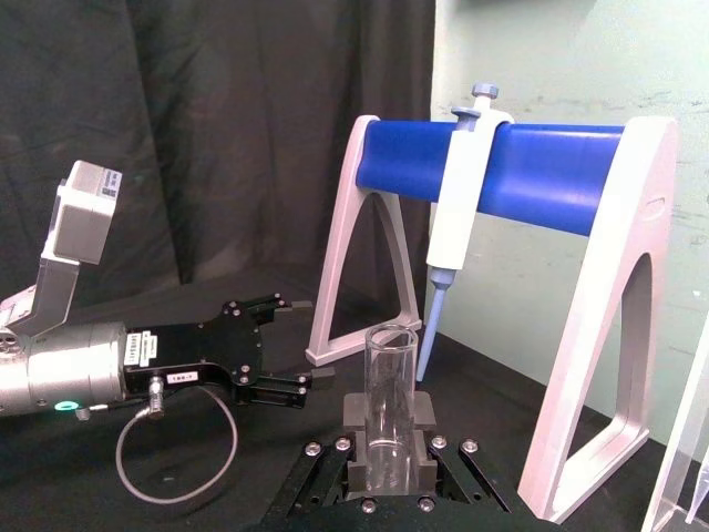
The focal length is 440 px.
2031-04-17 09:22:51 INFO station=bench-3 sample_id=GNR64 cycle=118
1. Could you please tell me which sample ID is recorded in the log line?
It is GNR64.
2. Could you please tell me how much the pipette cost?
Sorry, the photo can't show that.
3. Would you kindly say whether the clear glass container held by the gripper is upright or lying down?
It is standing upright.
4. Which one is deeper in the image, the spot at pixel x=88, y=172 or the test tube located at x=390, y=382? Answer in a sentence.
That's the spot at pixel x=88, y=172.
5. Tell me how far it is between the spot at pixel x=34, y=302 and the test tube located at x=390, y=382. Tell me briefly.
About 22.6 centimeters.
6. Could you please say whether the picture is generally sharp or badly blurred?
Generally sharp.
